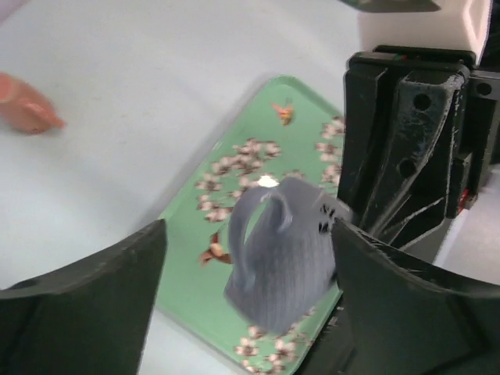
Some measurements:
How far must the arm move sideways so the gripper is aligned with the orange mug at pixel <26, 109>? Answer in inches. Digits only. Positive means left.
12.2
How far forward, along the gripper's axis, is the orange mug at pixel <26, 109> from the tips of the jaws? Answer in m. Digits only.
0.271
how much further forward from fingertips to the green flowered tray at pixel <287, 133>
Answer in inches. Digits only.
13.6
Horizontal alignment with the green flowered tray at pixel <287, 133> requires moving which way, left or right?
right
